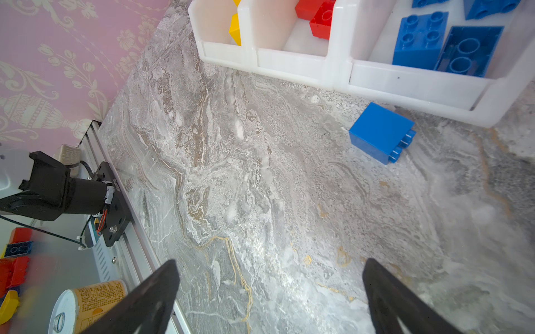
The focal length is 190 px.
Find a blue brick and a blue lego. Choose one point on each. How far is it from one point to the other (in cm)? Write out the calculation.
Blue brick: at (422, 29), depth ≈ 15.4 cm
Blue lego: at (381, 132), depth ≈ 15.8 cm
Difference in the image plane ≈ 8.5 cm
Depth difference = 15.8 - 15.4 = 0.4 cm
Total distance = √(difference in the image plane² + depth difference²) = √(8.5² + 0.4²) = 8.5 cm
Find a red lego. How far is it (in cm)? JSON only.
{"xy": [320, 23], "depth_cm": 23.2}
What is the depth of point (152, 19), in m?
0.557
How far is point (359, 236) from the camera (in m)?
0.175
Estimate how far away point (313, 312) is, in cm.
17.7
